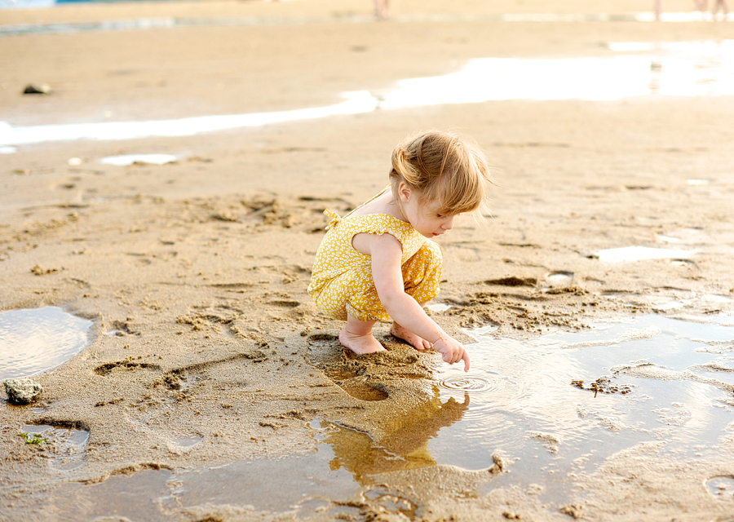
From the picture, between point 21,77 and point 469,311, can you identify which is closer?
point 469,311

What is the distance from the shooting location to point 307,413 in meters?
2.36

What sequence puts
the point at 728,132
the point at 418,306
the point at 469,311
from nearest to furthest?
the point at 418,306
the point at 469,311
the point at 728,132

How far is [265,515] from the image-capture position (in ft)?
6.06

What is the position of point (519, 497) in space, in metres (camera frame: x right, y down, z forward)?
(0.43, 0.67, 1.90)

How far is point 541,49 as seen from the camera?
14031mm

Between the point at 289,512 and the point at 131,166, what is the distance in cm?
473

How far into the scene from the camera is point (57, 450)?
215 centimetres

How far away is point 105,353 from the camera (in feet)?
9.12

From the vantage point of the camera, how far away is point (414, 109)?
818cm

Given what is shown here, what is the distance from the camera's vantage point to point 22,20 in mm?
21844

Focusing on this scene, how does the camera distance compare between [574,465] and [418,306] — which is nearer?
[574,465]

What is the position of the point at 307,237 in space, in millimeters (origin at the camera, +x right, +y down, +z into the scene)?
(-371, -144, 4164)

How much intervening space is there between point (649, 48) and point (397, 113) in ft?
28.6

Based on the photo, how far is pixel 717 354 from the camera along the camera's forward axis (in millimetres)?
2676

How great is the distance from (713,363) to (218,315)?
211cm

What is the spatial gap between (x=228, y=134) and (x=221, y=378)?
4954mm

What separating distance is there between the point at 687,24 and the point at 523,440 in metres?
17.9

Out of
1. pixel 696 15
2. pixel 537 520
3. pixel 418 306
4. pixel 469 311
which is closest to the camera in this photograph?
pixel 537 520

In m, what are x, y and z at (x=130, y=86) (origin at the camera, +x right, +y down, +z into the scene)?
(-3.70, -2.73, 10.50)

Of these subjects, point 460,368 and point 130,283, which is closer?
point 460,368

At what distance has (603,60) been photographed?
1246cm

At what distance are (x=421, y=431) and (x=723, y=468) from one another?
915 mm
